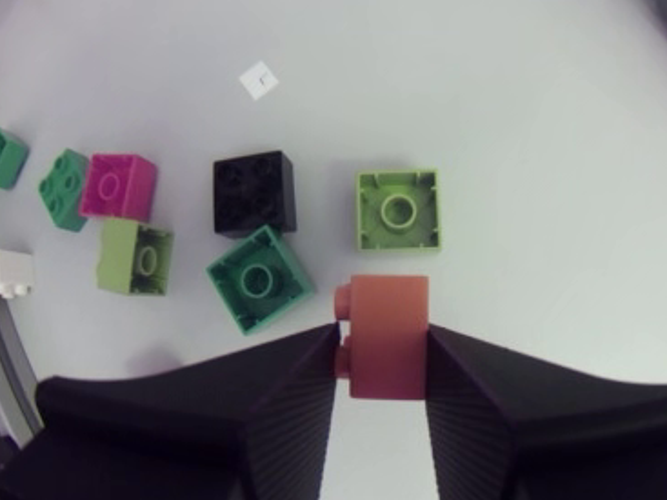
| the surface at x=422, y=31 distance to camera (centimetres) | 18.3 |
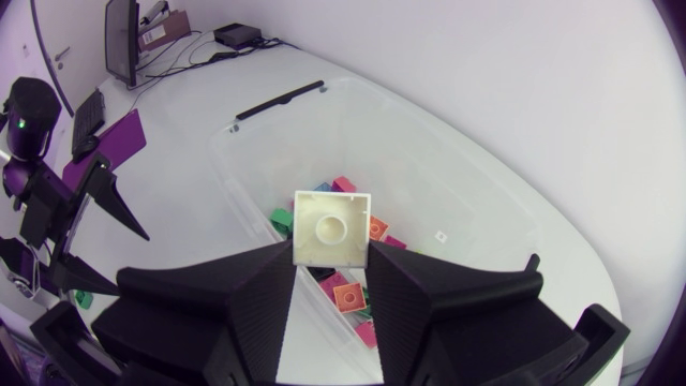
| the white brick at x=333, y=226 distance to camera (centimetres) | 9.9 |
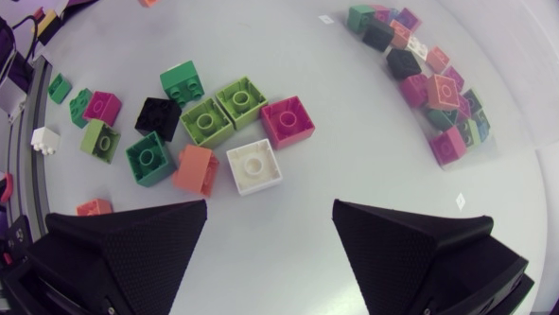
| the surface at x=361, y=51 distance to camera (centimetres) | 22.4 |
